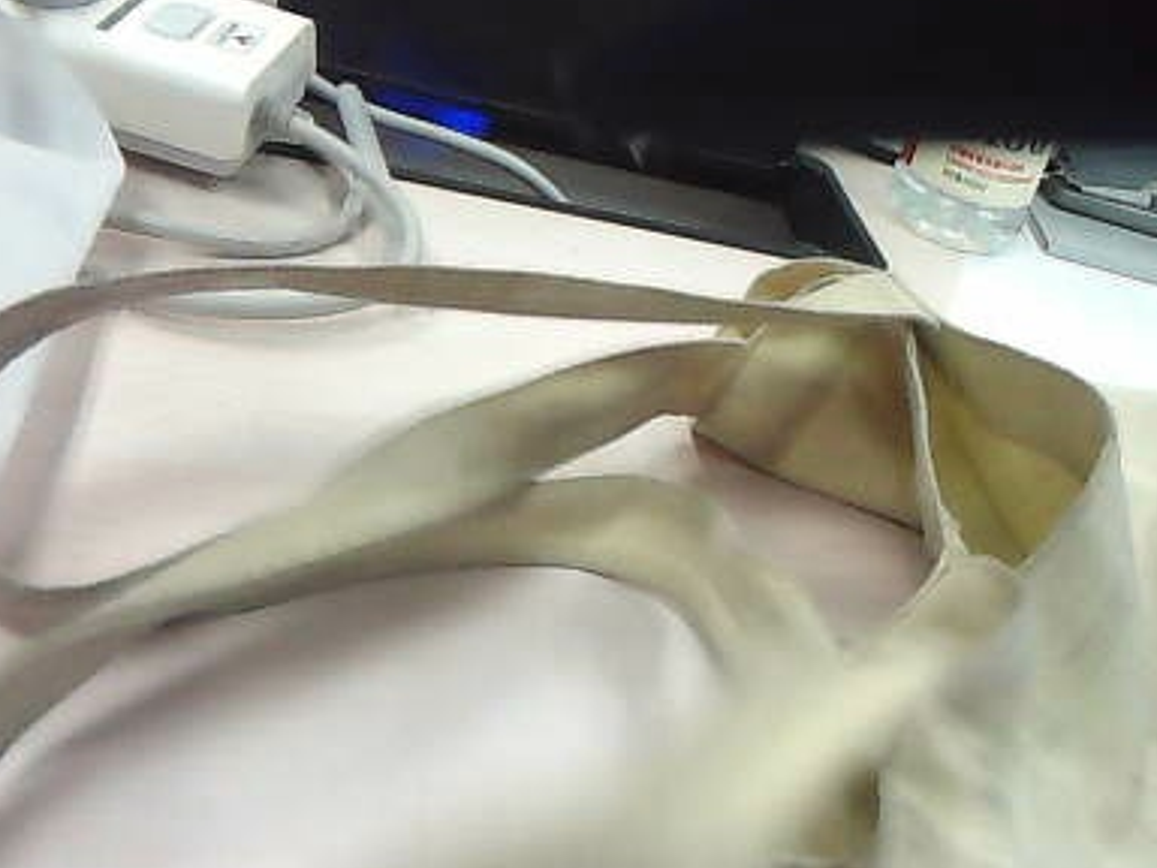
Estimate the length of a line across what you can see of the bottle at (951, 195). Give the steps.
True span ≈ 6.2 cm
Edge pixels: (896, 195), (1034, 195)
Span in pixels = 1034 − 896 = 138 px
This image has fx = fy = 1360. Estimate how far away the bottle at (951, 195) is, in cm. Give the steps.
Distance from the camera = focal length × true span ÷ span in pixels = 1360 × 6.2 ÷ 138 = 61.1 cm
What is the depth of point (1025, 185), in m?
0.608
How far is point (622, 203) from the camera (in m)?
0.548
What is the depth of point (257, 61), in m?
0.428
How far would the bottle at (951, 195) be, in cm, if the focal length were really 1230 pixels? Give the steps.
Distance from the camera = focal length × true span ÷ span in pixels = 1230 × 6.2 ÷ 138 = 55.3 cm
